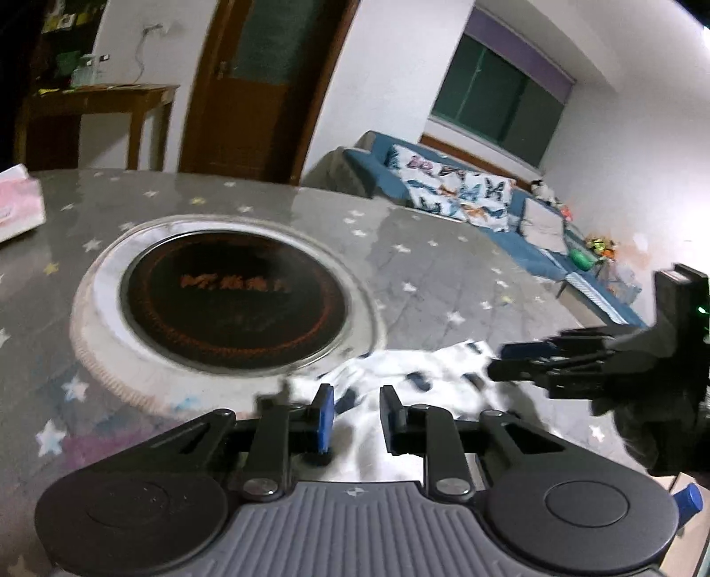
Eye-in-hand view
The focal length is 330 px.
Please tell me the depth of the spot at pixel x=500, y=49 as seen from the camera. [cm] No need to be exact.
It's about 219 centimeters away.

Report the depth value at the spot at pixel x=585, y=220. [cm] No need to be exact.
The spot at pixel x=585, y=220 sits about 271 centimeters away.

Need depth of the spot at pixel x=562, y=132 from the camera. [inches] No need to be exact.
I'd say 110 inches.

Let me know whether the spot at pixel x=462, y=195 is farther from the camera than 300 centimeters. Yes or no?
No.

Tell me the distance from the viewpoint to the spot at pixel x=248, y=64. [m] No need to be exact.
It's about 1.63 meters away.

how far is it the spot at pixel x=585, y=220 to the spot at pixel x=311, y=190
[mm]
That's roughly 3321 millimeters.

